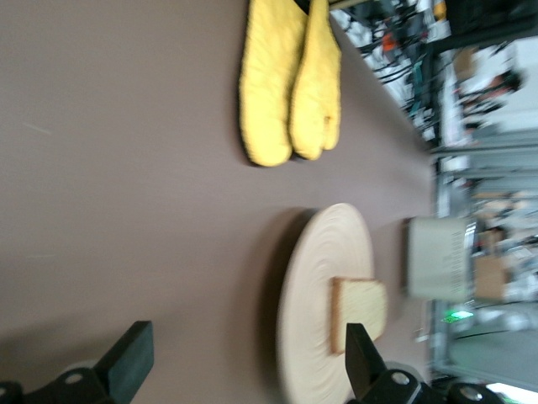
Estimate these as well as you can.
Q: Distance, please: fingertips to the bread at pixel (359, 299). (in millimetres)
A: That's about 401 mm.
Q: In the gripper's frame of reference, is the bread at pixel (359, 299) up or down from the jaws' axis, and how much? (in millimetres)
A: It's 120 mm down in the gripper's frame.
